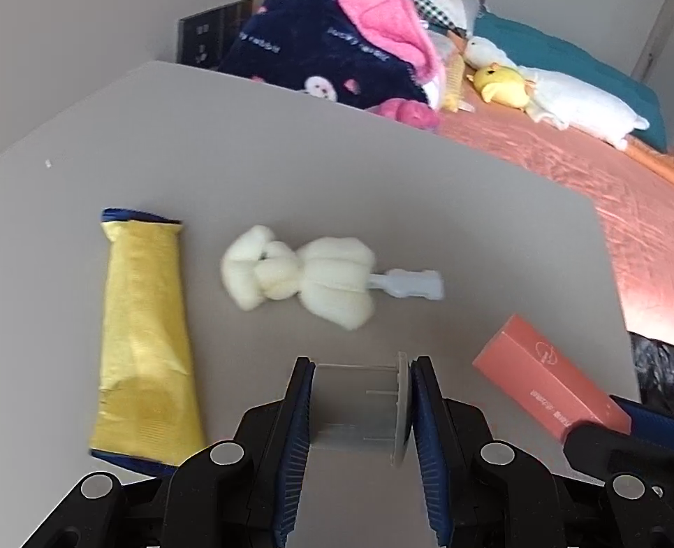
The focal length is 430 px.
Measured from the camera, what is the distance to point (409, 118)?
1.511 ft

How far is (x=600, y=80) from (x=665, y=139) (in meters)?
0.47

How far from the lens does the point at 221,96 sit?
365 millimetres

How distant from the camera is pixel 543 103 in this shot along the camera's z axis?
4.322 feet

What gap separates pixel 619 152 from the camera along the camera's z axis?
4.351 ft

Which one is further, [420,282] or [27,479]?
[420,282]

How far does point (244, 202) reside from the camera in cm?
26.8

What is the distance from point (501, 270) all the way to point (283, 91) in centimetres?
26.8

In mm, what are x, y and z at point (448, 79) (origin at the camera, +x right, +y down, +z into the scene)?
(341, -614, 1227)

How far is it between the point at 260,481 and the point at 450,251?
22.1cm

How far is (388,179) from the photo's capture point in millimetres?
314

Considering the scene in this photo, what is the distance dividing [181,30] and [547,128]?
4.062ft

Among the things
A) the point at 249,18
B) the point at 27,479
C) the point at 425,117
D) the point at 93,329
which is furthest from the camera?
the point at 249,18

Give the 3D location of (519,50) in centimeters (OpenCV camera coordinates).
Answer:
(73.0, -91.6, 147.4)

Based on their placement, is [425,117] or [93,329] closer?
[93,329]

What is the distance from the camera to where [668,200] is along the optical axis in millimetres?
1138

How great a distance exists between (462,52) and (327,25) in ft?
3.99

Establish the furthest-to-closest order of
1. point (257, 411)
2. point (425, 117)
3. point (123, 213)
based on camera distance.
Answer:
point (425, 117), point (123, 213), point (257, 411)

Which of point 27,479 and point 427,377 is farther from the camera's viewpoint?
point 27,479

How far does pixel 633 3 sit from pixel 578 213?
2900 mm

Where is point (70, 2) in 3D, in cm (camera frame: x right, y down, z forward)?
(-23.1, -22.8, 26.0)

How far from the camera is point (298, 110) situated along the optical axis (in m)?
0.37

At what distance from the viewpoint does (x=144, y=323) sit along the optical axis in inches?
6.78
